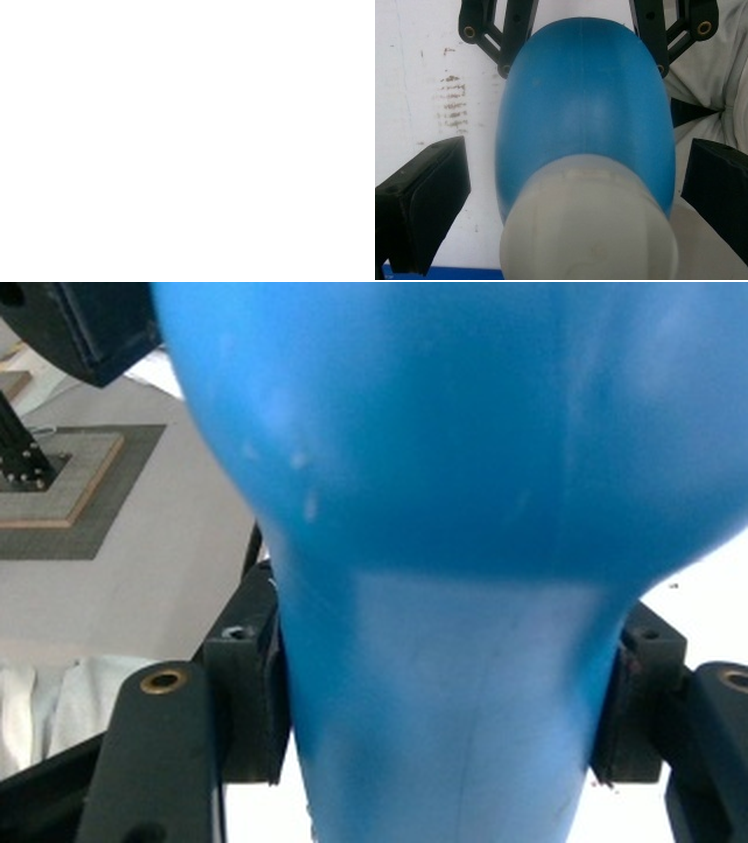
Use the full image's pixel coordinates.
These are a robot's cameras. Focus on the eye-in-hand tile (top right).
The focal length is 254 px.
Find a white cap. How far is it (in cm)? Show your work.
Position in the image: (590, 228)
Edge pixels: (507, 216), (665, 216)
Span in the image = 665 − 507 = 158 px
Actual span ≈ 2.7 cm
Depth = focal length × actual span ÷ span in the image = 254 × 2.7 ÷ 158 = 4.3 cm
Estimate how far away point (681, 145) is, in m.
0.45
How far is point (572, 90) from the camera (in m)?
0.07
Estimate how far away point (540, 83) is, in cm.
6.4
